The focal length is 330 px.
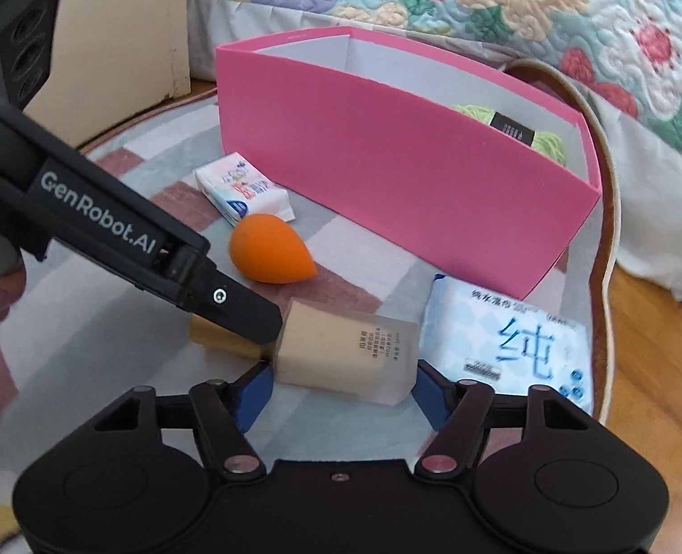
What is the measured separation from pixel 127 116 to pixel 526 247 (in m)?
0.473

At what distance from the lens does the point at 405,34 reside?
35.5 cm

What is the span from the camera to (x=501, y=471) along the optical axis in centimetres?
4.8

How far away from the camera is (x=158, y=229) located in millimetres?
74

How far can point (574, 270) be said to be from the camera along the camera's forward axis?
0.257 m

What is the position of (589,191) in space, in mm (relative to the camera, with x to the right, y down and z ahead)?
(126, -45, 132)

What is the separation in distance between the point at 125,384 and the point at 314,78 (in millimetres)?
212

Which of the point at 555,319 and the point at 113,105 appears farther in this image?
the point at 113,105

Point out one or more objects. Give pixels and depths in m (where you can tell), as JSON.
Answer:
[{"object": "orange makeup sponge", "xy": [268, 249], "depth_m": 0.183}, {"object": "blue wipes pack", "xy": [509, 345], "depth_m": 0.175}, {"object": "pink box", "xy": [388, 182], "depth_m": 0.208}, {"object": "white tissue pack", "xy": [244, 194], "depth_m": 0.220}, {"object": "cream cabinet", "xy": [118, 48], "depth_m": 0.270}, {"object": "floral quilt", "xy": [477, 16]}]

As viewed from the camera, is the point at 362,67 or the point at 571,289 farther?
the point at 362,67

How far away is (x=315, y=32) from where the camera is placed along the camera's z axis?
0.942ft

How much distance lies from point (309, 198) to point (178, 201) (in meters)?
0.107

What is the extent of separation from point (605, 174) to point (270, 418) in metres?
0.373

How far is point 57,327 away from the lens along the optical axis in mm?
159

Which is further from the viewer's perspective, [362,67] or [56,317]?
[362,67]

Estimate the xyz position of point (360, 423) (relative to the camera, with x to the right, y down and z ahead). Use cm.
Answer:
(1.0, 7.3, 15.7)

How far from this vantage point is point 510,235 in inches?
7.06

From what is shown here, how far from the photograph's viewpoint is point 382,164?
20.2 centimetres
